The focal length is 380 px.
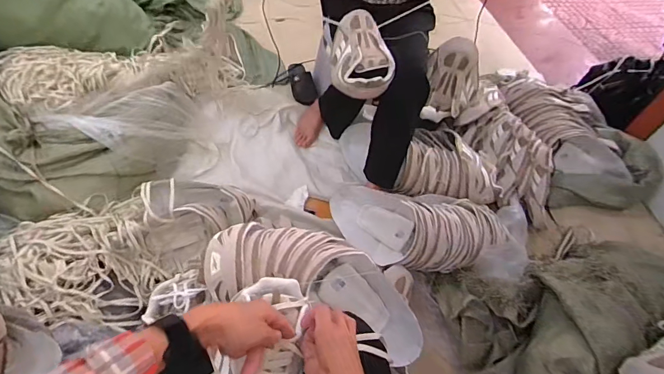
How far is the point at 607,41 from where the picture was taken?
2.21m

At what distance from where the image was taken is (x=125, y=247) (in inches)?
35.63

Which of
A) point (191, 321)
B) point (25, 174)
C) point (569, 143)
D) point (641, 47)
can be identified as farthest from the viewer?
point (641, 47)

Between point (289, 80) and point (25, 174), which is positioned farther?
point (289, 80)

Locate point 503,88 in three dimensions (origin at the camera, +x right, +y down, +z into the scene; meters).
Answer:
(0.628, -0.363, 1.404)

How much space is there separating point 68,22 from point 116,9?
0.17m

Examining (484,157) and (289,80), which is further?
(289,80)

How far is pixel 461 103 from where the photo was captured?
123.4cm

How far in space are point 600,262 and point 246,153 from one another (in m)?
1.04

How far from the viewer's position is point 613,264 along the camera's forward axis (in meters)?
0.98

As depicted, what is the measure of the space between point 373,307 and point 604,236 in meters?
0.93

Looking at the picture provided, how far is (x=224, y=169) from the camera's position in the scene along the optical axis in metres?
1.20

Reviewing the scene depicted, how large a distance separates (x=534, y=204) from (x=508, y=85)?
0.47 metres

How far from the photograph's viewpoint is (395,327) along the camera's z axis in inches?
26.89

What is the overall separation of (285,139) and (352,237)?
0.43m

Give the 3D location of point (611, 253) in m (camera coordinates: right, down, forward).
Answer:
(0.743, 0.178, 1.016)

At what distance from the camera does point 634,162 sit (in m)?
1.29

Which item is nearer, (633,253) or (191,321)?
(191,321)

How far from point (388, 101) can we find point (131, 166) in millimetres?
729

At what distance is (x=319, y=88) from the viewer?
4.730 ft

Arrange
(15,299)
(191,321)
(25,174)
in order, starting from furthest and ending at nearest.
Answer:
(25,174) > (15,299) > (191,321)

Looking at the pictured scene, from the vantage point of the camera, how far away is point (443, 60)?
116.4cm

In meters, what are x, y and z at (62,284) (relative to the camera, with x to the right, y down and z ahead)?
(-0.597, 0.215, 0.847)
